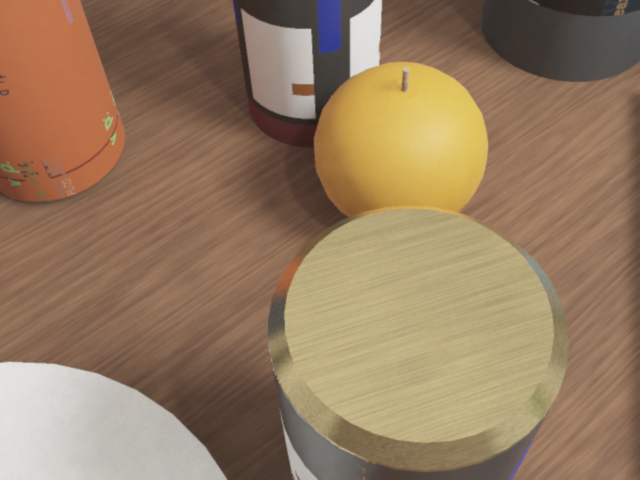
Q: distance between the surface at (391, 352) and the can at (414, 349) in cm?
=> 0.5 centimeters
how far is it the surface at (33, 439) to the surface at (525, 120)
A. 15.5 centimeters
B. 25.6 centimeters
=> B
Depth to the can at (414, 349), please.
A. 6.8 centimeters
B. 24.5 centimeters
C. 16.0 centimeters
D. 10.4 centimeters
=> C
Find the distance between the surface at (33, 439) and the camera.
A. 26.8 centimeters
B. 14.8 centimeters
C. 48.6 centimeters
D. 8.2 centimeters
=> A
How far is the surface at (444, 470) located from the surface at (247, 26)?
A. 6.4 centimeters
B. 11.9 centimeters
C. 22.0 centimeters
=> C
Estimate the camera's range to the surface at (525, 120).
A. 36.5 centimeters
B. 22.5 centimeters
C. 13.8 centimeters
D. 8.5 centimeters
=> A
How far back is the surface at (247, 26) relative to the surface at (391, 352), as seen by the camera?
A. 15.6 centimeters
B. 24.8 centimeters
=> A
